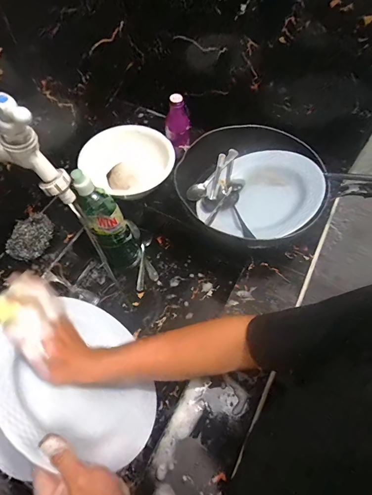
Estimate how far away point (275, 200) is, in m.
0.623
